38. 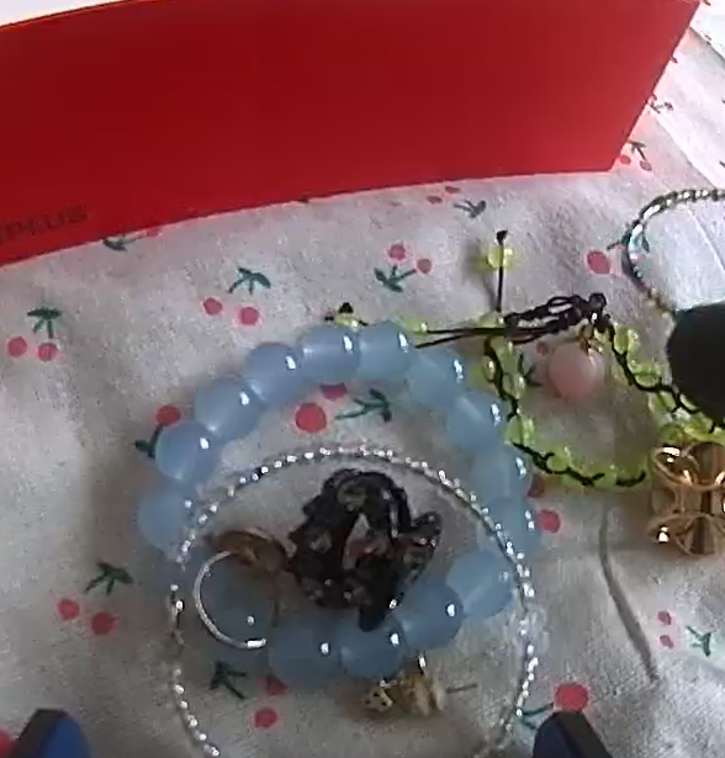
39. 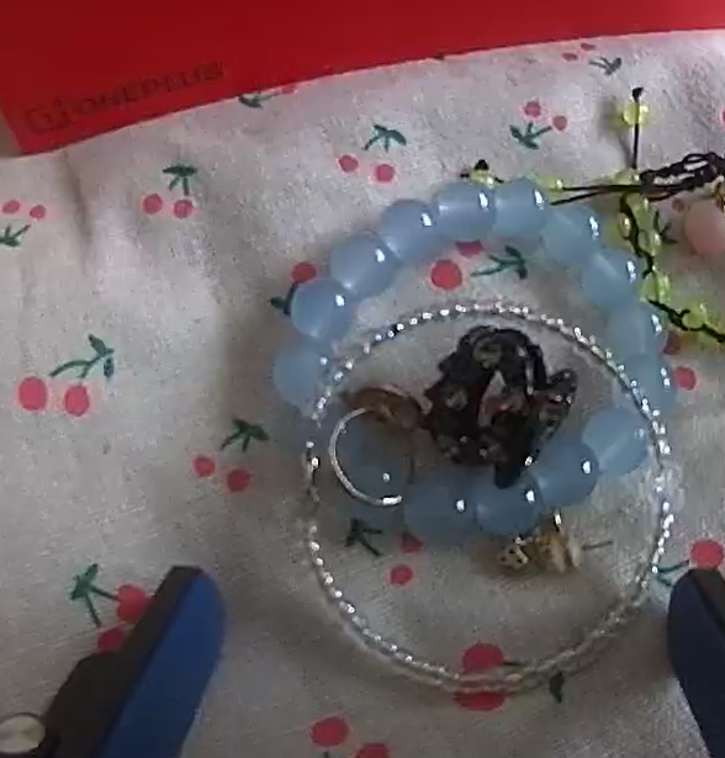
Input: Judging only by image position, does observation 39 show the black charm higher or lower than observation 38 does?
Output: Higher
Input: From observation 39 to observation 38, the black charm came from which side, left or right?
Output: Right
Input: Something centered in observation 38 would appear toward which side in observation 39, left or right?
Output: Right
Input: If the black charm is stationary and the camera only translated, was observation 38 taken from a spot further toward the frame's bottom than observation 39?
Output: No
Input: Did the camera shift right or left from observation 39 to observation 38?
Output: Right
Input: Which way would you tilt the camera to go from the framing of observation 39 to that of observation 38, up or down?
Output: Up
